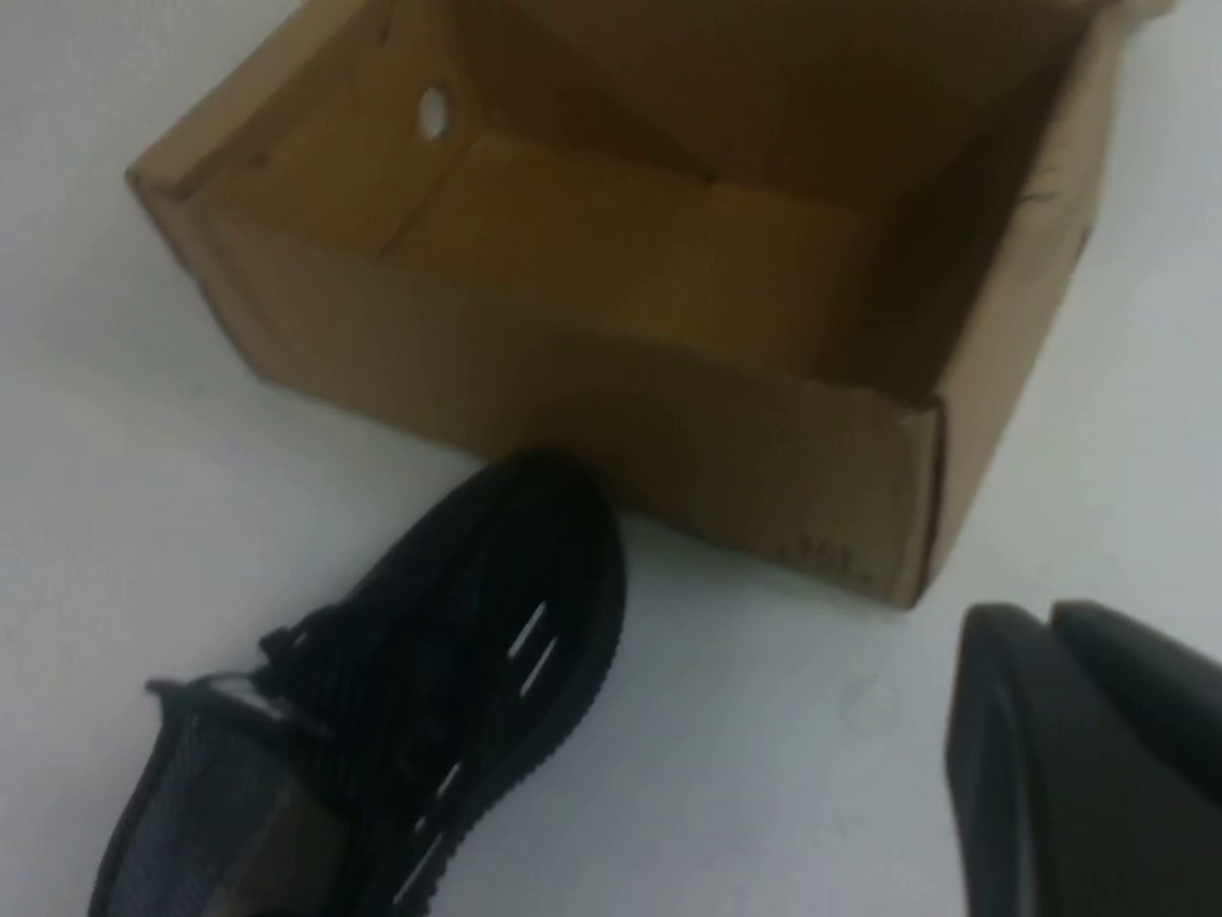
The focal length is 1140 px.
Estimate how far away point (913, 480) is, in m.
0.356
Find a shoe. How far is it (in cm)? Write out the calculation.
Location: (316, 784)
Opposite edges: (297, 626), (446, 859)
Span in pixels = sqrt((446 - 297)**2 + (859 - 626)**2) = 277 px
Physical span ~ 9.1 cm
Depth = focal length * physical span / span in pixels = 1140 * 9.1 / 277 = 37.5 cm
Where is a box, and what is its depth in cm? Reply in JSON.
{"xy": [745, 253], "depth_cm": 55.3}
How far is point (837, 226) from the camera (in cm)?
55.4
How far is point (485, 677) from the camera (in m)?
0.378
